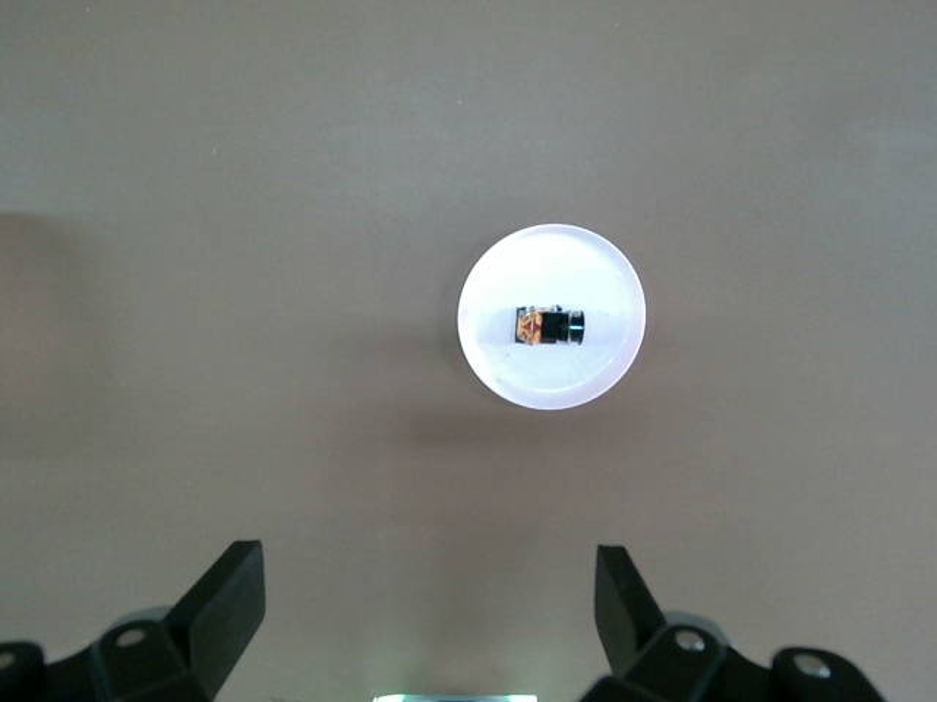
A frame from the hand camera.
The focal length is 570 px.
From the end effector fingertips to the white plate seen at <548, 263> it is 44 centimeters.
